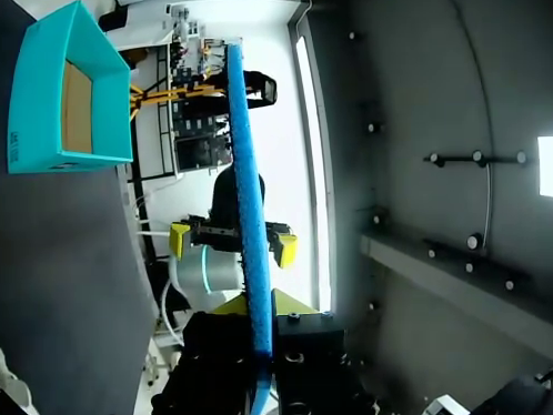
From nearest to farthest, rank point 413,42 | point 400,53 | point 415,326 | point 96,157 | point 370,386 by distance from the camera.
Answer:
1. point 96,157
2. point 413,42
3. point 400,53
4. point 415,326
5. point 370,386

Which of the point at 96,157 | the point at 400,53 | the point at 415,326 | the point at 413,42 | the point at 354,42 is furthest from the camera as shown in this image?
the point at 354,42

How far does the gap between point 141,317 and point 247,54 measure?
3.479m

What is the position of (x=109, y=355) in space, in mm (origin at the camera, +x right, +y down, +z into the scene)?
(-426, 392, 400)

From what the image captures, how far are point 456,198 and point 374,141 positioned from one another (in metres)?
1.513

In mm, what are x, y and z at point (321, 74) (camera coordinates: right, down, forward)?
(661, -1886, 2929)

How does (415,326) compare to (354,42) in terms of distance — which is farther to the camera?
(354,42)

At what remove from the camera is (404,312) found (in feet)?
8.900

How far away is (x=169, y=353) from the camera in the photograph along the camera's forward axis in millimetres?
2701

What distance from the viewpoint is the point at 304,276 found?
3625 mm

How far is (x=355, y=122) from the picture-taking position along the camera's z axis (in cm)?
312.6

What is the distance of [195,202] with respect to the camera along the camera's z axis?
119.70 inches

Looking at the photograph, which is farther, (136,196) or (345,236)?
(345,236)

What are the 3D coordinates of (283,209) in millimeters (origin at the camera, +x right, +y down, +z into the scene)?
(104, 25, 3388)

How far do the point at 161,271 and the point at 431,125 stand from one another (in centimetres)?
315.3

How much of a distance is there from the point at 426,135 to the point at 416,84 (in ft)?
1.916

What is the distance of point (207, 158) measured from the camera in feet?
8.433

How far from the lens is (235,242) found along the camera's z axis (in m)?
0.291

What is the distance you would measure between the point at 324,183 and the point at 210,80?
78.42 inches

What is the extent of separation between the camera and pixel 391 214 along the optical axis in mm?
2942

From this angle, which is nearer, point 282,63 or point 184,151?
point 184,151

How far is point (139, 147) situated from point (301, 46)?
8.633ft

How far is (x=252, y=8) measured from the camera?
8.004 ft
